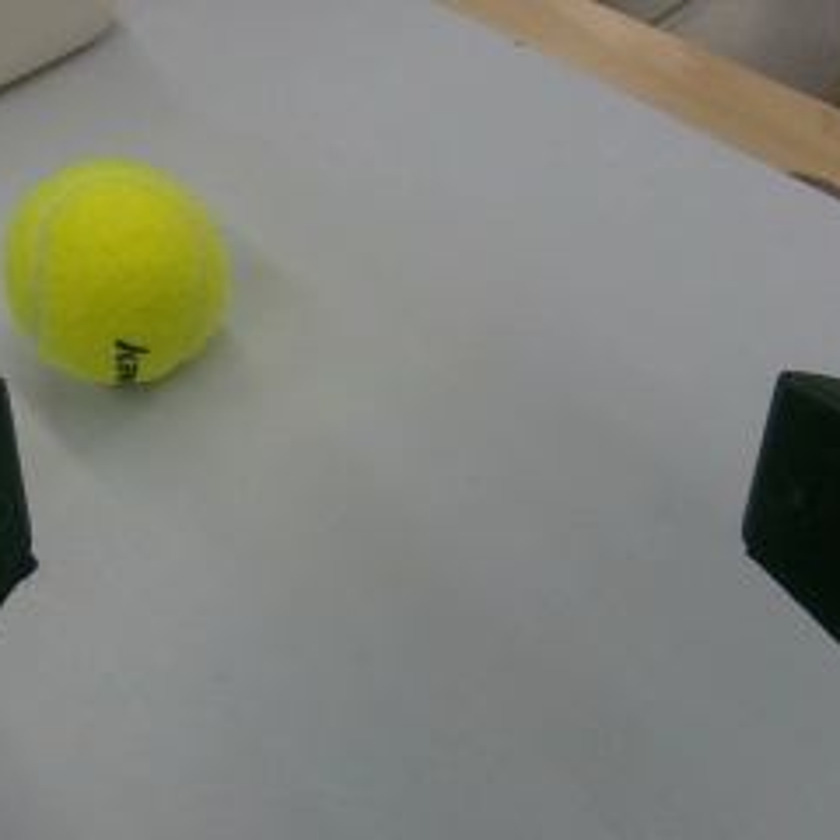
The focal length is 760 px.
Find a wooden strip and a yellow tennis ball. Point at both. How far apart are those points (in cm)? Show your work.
Wooden strip: at (820, 145), depth ≈ 36.3 cm
Yellow tennis ball: at (120, 267), depth ≈ 20.4 cm
Gap in the image plane ≈ 30.5 cm
Depth gap = 36.3 - 20.4 = 15.9 cm
Straight-line distance = sqrt(gap in the image plane^2 + depth gap^2) = sqrt(30.5^2 + 15.9^2) = 34.4 cm
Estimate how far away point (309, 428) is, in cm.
24.5
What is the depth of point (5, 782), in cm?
18.5
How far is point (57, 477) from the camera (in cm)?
23.3
